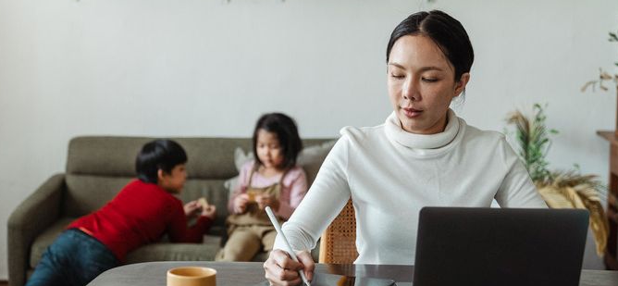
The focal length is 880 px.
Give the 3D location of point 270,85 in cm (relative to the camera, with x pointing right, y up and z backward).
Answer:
(-17, 26, -393)

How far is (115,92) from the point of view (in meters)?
3.95

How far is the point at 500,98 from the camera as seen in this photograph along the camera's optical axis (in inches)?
153

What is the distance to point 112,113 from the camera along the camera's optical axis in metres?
3.97

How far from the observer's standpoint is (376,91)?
12.8ft

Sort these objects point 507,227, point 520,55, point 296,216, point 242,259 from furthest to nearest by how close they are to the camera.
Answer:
1. point 520,55
2. point 242,259
3. point 296,216
4. point 507,227

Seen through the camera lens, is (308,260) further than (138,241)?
No

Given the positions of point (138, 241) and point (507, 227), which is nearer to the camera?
point (507, 227)

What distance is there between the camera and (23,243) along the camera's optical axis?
10.9ft

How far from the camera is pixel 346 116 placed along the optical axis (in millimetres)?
3932

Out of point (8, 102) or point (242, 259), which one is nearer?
point (242, 259)

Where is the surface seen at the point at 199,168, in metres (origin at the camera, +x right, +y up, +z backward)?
(-0.47, -0.11, -3.73)

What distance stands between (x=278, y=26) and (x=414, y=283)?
2672 millimetres

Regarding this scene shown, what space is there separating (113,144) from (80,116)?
303 millimetres

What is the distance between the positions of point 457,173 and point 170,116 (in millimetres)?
2340

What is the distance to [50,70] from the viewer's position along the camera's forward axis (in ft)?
12.9

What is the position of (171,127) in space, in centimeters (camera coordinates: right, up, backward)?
(-62, 7, -396)

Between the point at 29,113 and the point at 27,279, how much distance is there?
0.91 m

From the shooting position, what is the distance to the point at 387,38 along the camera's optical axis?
12.7ft

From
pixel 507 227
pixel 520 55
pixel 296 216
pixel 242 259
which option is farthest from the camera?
pixel 520 55

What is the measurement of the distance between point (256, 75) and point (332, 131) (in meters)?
0.42

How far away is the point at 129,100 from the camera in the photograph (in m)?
3.95

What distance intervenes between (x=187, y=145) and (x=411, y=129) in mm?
2062
